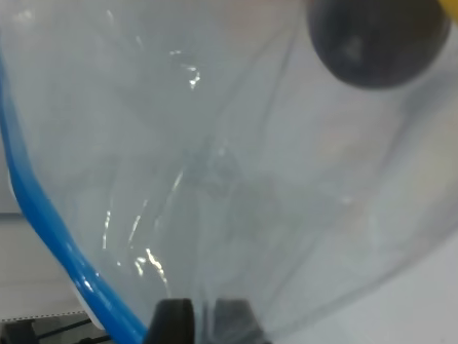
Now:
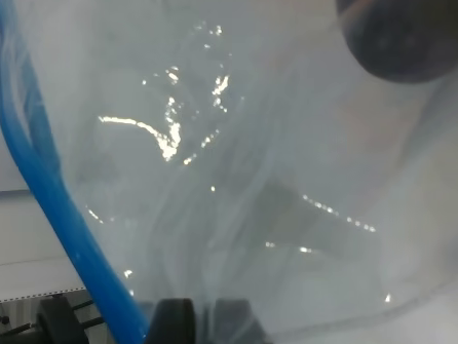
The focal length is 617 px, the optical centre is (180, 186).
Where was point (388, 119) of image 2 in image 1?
[335, 168]
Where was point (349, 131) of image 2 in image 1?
[300, 177]
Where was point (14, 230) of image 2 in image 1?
out of view
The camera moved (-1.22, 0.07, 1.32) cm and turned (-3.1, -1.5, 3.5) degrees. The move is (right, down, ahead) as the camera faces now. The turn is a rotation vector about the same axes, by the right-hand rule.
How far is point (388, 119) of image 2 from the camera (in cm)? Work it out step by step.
Match in image 1: (335, 168)
Lens distortion: small
With the camera's turn undone = (335, 168) rotated by (3.1, 1.5, -3.5) degrees = (350, 124)
Parallax in x = 350 - 388 = -38 px
Pixels from centre = 350 - 180 = 170 px
Depth = (focal length * move right - pixels from centre * move ahead) / parallax = (617 * (-1.22) - 170 * 1.32) / (-38) = (-752.74 - 224.4) / (-38) = -977.14 / (-38) = 25.7 cm
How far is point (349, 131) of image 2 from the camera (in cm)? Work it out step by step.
Match in image 1: (300, 177)
Lens distortion: small
With the camera's turn undone = (300, 177) rotated by (3.1, 1.5, -3.5) degrees = (315, 136)
Parallax in x = 315 - 349 = -34 px
Pixels from centre = 315 - 180 = 135 px
Depth = (focal length * move right - pixels from centre * move ahead) / parallax = (617 * (-1.22) - 135 * 1.32) / (-34) = (-752.74 - 178.2) / (-34) = -930.94 / (-34) = 27.4 cm
